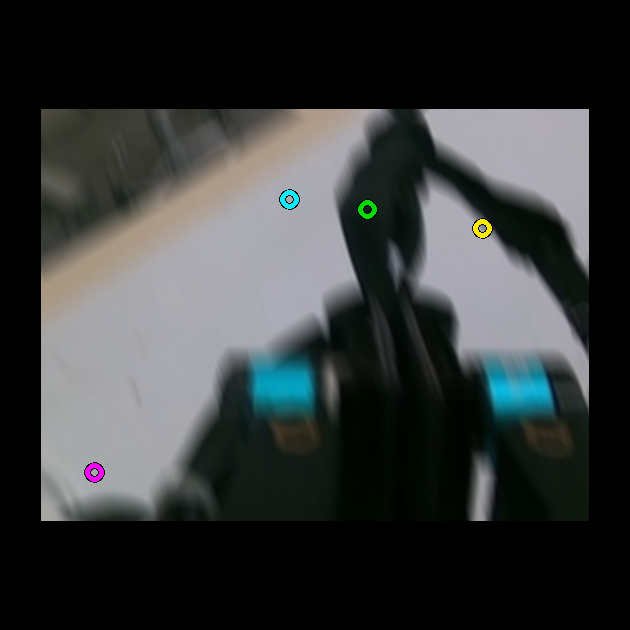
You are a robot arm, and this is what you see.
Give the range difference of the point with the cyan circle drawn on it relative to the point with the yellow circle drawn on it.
About 5.1 cm
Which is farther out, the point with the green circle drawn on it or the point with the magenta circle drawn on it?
The point with the magenta circle drawn on it
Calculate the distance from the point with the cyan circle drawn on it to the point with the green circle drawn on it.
About 29.7 cm
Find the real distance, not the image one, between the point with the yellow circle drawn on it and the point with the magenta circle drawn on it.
About 24.5 cm
